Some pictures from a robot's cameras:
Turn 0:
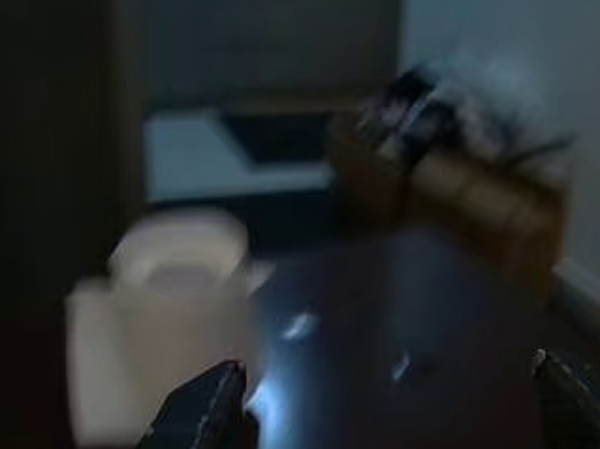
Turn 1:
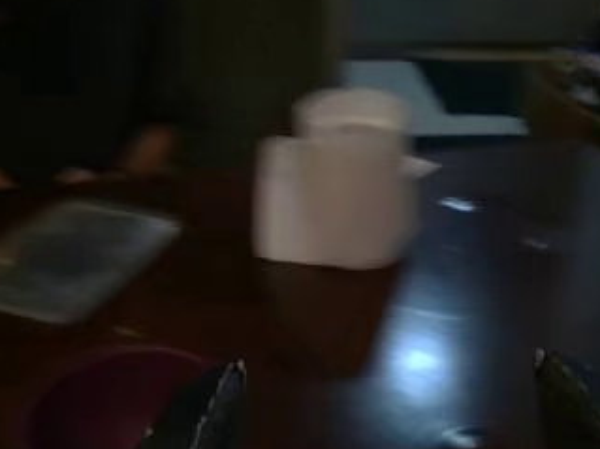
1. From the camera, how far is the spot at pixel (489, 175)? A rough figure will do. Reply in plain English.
Maybe 76 centimeters.
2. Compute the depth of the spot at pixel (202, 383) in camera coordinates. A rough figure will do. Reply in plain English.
The camera is 10 centimeters from the spot at pixel (202, 383).
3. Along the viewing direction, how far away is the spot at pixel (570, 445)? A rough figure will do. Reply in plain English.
It's about 9 centimeters away.
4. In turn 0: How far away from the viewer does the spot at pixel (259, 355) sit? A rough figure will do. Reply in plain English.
The depth is 50 centimeters.
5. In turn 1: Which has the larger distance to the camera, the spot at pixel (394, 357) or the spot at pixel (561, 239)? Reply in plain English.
Probably the spot at pixel (561, 239).
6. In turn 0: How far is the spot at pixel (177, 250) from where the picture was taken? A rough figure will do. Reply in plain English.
Its depth is about 47 centimeters.
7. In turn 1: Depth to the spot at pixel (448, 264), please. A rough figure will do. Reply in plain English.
The camera is 60 centimeters from the spot at pixel (448, 264).
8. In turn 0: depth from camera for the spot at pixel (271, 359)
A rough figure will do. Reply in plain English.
I'd say 56 centimeters.
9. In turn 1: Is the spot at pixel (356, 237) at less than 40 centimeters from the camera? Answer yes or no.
no
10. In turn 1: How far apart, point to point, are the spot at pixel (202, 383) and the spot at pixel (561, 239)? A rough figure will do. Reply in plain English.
Looks like 58 centimeters.
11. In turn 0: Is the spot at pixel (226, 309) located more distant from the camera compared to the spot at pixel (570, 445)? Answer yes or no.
yes
